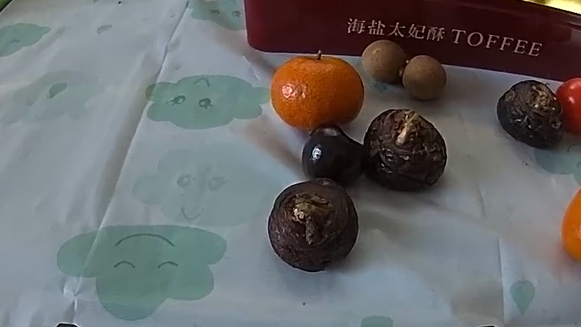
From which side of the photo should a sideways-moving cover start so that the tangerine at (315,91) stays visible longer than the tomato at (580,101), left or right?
Right
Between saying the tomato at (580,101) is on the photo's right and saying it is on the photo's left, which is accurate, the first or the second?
The first
